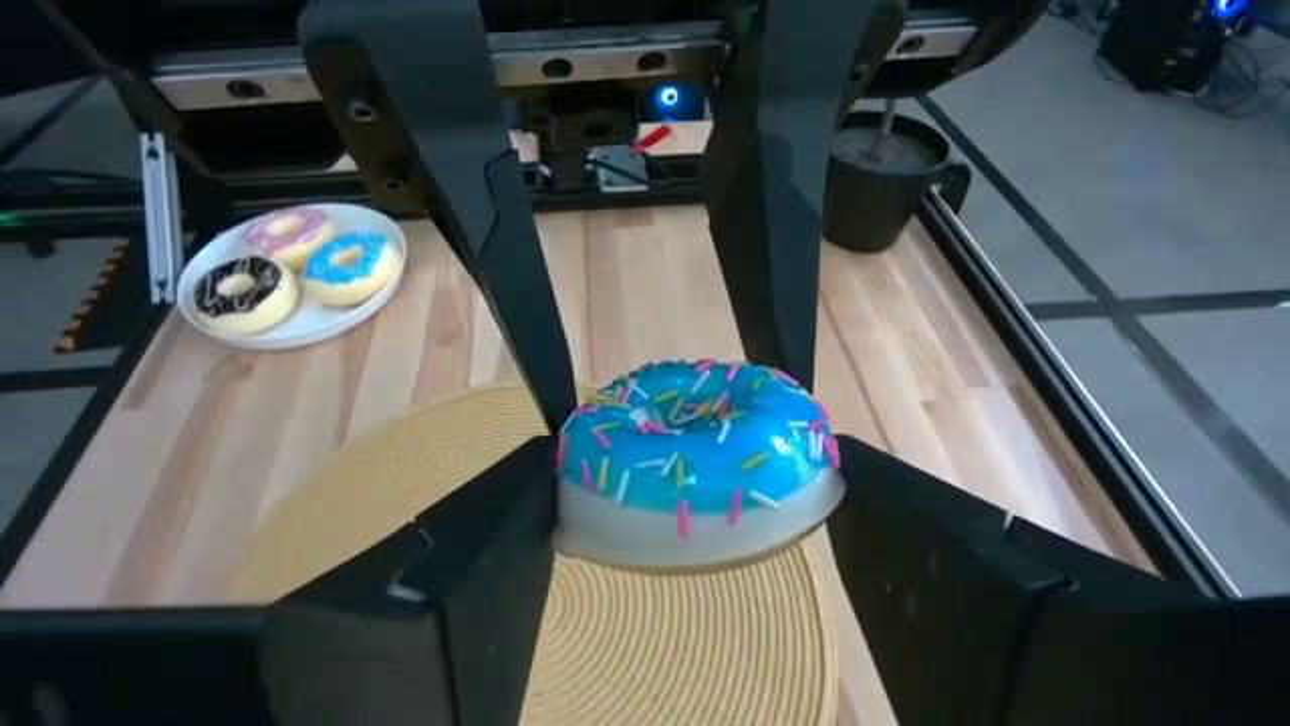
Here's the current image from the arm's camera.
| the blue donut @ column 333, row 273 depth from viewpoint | 56.2 cm |
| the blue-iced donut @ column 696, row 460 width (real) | 4.0 cm |
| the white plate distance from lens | 55.3 cm |
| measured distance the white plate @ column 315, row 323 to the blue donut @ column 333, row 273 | 4.6 cm |
